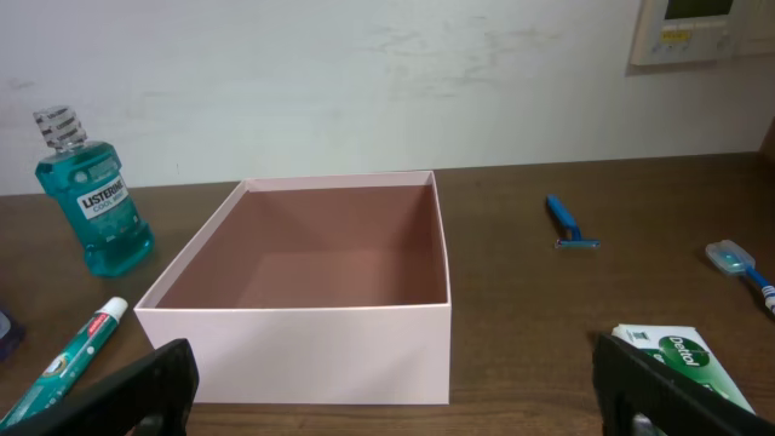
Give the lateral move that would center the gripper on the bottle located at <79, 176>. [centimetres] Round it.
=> left: 30
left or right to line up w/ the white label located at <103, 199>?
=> left
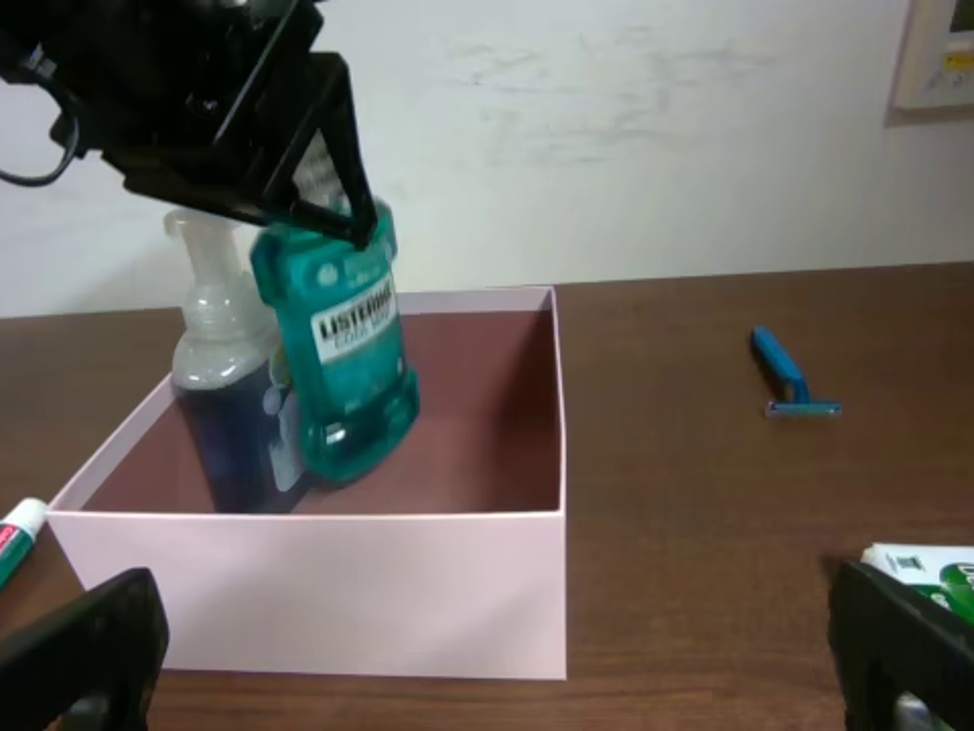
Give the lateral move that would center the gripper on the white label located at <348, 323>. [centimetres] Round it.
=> left: 6
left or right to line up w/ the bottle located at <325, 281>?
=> left
